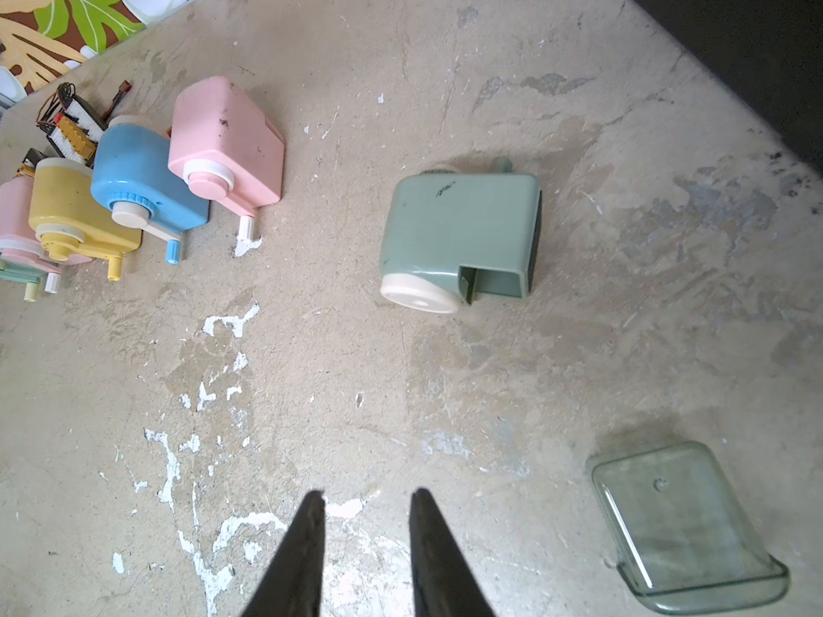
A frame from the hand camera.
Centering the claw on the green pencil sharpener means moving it 4.9 cm to the right and 3.0 cm up.
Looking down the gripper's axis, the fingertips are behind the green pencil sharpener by 11.7 cm.
